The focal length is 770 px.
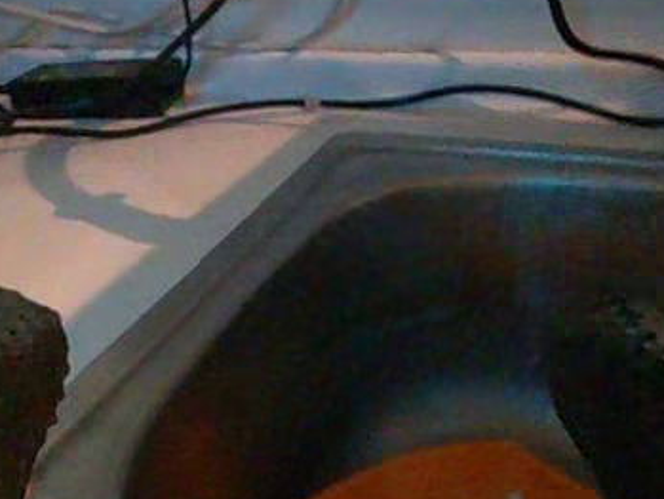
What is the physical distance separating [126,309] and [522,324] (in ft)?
0.819

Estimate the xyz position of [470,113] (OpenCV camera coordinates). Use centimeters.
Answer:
(9.1, -9.1, 52.3)

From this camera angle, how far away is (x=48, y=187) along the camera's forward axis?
47.5 cm

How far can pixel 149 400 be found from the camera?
285 millimetres

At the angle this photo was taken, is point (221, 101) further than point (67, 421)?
Yes

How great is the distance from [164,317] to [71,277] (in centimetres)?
7.2

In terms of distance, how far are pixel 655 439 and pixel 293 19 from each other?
1.676 ft

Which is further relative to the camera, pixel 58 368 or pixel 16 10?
pixel 16 10

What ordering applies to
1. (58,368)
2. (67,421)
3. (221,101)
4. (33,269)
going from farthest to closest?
1. (221,101)
2. (33,269)
3. (67,421)
4. (58,368)

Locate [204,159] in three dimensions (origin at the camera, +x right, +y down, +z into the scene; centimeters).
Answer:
(-8.5, -5.9, 49.6)

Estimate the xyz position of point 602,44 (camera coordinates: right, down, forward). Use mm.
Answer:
(167, -128, 496)

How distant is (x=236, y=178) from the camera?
1.529 feet

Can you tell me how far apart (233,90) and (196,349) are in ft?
1.031

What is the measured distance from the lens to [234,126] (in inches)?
21.35

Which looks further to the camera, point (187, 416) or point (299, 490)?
point (299, 490)

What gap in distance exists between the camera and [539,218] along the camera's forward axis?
1.476 feet

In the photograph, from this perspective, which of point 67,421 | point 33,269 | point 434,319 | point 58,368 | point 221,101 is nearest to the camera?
point 58,368

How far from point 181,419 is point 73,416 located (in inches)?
1.70

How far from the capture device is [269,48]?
1.880ft

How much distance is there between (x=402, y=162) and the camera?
47.0 cm

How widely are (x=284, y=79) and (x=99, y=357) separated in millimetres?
319

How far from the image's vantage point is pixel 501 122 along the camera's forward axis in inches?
19.92

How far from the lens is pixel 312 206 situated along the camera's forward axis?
0.427 meters
